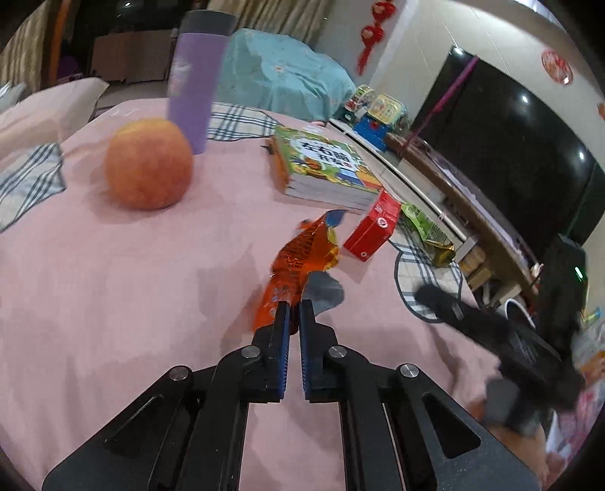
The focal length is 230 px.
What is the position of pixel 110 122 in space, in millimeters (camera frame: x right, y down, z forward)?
(-318, -222, 272)

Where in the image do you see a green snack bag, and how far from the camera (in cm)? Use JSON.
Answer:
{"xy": [427, 230], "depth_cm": 29.4}

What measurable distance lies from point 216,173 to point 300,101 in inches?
52.64

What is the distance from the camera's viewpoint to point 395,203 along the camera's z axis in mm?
257

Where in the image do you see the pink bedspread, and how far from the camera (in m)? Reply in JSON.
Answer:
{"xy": [132, 283], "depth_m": 0.140}

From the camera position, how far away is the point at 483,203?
0.893 m

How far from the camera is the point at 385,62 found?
3.980 ft

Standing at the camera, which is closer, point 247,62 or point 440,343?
point 440,343

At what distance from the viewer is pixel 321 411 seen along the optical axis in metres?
0.126

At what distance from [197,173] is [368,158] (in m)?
1.232

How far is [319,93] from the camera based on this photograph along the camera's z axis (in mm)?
1293

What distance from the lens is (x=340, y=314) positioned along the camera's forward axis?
0.610 feet

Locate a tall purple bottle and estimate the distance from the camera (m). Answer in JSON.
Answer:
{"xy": [195, 87], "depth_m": 0.208}

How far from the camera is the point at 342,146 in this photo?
389 mm

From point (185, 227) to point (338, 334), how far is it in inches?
6.19

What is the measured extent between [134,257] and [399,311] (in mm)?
245

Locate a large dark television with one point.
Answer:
[511, 144]

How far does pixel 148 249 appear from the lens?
0.538 feet

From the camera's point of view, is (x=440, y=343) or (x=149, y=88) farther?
(x=149, y=88)

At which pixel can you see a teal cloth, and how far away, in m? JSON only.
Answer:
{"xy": [280, 76], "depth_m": 1.204}

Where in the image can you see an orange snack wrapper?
(303,261)

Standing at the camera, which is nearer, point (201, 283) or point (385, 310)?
point (201, 283)

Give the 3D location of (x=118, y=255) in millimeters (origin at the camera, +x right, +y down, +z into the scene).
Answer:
(-136, 6, 148)
